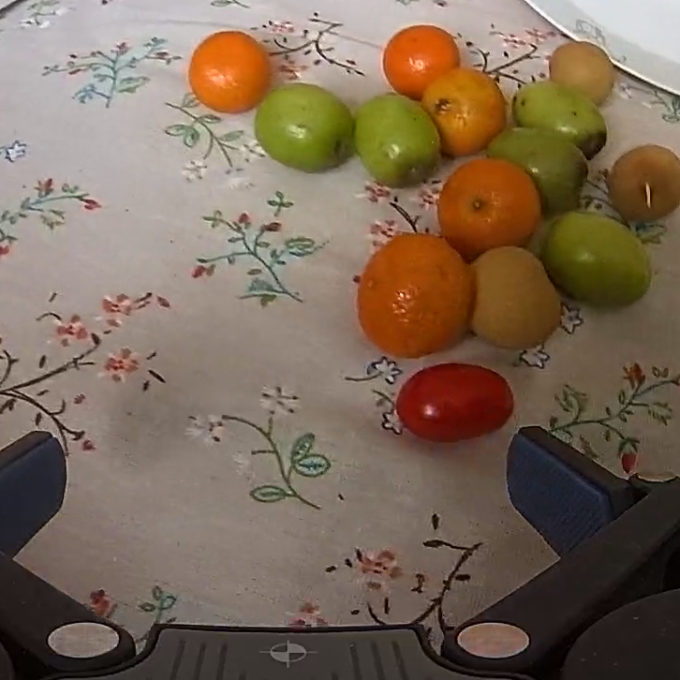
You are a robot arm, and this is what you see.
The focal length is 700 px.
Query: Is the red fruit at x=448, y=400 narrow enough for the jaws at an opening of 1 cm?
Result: no
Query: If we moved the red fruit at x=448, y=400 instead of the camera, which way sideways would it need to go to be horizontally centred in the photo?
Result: left
